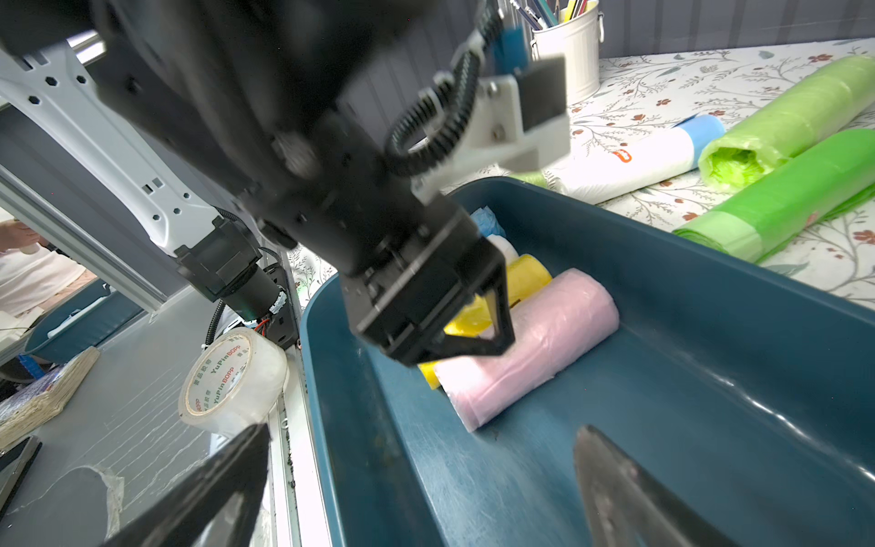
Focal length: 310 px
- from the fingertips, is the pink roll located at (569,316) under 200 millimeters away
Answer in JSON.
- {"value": true}
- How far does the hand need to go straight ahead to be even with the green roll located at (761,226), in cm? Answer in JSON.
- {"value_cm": 13.9}
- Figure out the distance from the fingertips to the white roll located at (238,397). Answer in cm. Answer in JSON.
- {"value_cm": 27.9}
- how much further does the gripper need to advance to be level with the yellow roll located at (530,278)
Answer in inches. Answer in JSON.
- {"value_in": 6.2}
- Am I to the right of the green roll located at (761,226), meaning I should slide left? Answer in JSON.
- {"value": false}
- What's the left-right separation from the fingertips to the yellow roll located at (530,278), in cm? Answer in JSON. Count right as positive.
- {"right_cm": 8.4}
